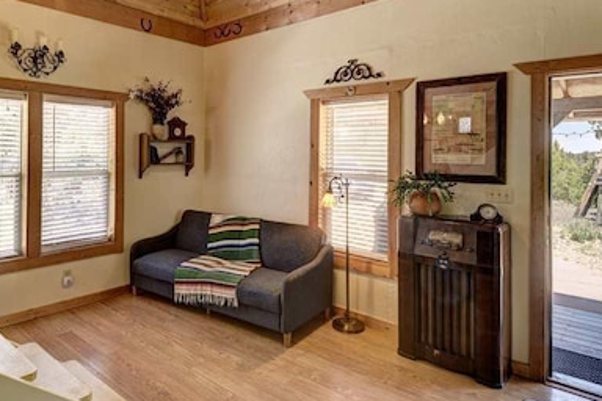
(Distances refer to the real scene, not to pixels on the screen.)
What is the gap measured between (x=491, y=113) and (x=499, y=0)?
84 centimetres

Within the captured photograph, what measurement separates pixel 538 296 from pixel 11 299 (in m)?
4.20

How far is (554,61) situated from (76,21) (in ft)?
13.1

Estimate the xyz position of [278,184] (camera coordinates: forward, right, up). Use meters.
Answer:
(4.45, -0.27, 0.19)

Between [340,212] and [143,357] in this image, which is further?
[340,212]

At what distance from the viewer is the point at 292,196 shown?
4.36 meters

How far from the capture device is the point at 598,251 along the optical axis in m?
3.92

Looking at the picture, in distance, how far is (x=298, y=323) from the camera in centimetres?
357

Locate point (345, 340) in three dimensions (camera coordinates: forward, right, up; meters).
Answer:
(3.69, 0.34, -1.15)

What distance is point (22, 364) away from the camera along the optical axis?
76.9 inches

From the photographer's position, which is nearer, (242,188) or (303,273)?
(303,273)

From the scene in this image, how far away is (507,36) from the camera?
3129 mm

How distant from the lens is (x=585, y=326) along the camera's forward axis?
4.01 metres

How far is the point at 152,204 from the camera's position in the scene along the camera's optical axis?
4.53 metres

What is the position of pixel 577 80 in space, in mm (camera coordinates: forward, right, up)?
(3370, 2069, 937)

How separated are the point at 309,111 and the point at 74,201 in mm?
2525

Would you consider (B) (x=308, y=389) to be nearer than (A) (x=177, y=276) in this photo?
Yes

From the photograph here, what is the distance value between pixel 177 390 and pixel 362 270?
1919 mm

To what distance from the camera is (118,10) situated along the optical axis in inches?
153

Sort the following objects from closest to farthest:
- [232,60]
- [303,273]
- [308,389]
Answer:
[308,389] < [303,273] < [232,60]

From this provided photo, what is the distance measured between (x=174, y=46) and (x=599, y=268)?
15.3 feet

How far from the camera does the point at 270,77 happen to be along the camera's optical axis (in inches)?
172

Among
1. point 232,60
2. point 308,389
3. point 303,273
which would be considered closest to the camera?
point 308,389
